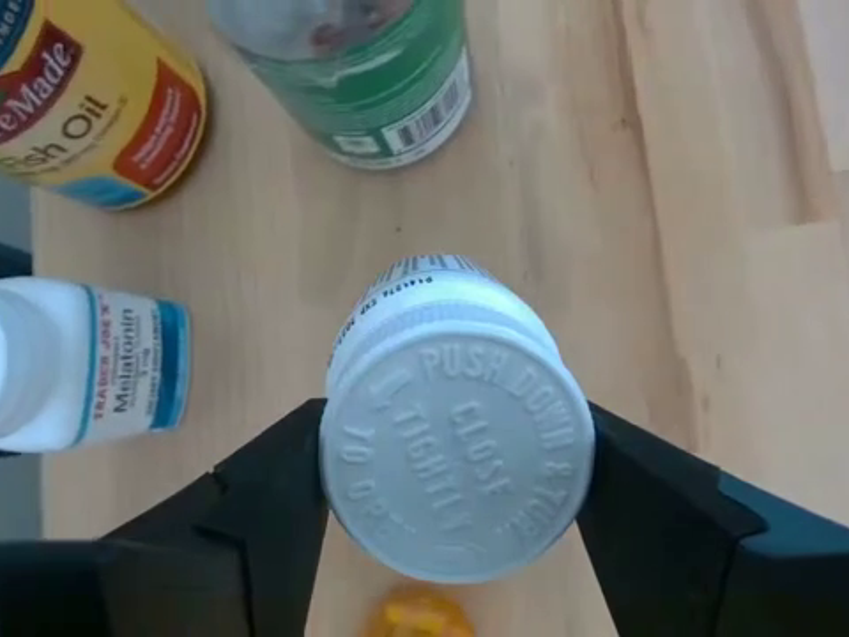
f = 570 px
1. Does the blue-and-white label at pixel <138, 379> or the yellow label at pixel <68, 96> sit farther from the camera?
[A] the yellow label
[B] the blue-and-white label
B
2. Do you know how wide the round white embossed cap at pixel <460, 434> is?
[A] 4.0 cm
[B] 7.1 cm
A
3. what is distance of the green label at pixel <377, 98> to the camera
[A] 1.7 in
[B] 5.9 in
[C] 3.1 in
B
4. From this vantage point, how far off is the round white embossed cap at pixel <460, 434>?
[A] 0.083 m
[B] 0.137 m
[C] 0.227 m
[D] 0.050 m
A
